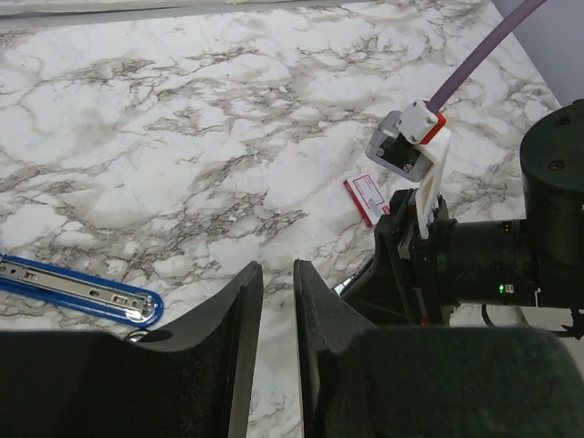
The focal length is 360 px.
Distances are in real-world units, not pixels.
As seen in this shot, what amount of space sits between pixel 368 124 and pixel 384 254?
31.5 cm

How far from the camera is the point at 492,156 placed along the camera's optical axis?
55.6cm

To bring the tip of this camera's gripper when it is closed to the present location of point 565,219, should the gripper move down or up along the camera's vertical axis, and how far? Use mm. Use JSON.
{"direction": "up", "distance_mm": 20}

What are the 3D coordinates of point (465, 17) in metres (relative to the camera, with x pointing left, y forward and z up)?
(-0.319, 0.662, 0.385)

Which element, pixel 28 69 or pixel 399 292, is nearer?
pixel 399 292

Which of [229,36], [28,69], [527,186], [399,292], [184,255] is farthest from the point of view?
[229,36]

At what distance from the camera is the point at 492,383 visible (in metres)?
0.03

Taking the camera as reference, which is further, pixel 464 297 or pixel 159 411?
pixel 464 297

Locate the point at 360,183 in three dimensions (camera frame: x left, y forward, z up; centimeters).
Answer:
(-8.4, 46.1, 5.1)

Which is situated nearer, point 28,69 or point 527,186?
point 527,186

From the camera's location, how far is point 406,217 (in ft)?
0.79

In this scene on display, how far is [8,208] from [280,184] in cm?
28.5

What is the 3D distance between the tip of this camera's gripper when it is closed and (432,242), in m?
0.12

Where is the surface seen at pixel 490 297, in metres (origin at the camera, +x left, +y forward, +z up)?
(-0.123, 0.224, -0.046)

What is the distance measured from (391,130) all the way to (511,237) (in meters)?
0.10

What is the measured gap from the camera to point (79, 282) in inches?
12.83

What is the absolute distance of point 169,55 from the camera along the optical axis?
0.47 m

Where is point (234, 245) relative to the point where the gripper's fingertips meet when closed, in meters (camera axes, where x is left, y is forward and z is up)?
(0.061, 0.253, -0.006)

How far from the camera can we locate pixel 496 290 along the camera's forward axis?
220 millimetres

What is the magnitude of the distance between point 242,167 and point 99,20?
0.886ft

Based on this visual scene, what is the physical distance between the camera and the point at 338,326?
8.0 centimetres

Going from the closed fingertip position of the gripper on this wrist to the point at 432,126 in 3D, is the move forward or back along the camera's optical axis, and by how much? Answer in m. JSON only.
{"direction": "forward", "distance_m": 0.040}

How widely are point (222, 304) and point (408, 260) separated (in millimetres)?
165

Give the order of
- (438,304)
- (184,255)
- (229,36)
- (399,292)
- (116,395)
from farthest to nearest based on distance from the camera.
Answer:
1. (229,36)
2. (184,255)
3. (399,292)
4. (438,304)
5. (116,395)

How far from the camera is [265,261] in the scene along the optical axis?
0.41m

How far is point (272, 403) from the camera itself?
0.36m
